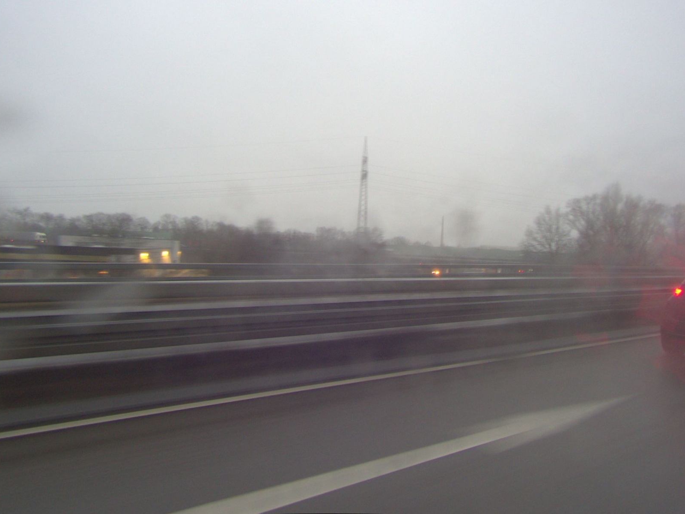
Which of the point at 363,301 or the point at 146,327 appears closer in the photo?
the point at 146,327

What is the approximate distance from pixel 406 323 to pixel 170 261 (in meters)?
9.64

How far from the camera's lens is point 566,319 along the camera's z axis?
31.3ft

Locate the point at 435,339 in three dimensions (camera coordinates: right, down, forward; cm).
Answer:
(153, 130, 699)

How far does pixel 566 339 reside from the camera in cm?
777

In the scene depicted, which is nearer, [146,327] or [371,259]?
[146,327]

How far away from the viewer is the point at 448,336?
7170mm

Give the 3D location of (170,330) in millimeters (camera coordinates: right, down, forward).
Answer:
(-2059, 838, 4978)

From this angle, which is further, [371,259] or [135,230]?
[135,230]

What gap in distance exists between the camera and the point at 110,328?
464cm

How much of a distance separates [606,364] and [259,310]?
5.14m

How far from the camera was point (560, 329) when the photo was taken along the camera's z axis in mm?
8423

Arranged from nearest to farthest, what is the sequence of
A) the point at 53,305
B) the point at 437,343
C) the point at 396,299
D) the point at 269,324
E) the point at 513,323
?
the point at 53,305 < the point at 269,324 < the point at 437,343 < the point at 396,299 < the point at 513,323

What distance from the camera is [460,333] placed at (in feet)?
24.9

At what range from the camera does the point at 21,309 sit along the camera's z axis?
4.64m

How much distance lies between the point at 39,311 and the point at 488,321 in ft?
25.9

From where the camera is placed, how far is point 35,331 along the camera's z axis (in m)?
4.35

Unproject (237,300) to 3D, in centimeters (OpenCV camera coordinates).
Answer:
(-151, 61, 602)

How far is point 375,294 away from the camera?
23.3 ft

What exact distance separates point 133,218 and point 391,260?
93.1ft

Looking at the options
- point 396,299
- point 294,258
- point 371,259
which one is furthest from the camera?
point 371,259

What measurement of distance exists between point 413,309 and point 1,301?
544 centimetres

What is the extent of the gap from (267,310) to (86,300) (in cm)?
226
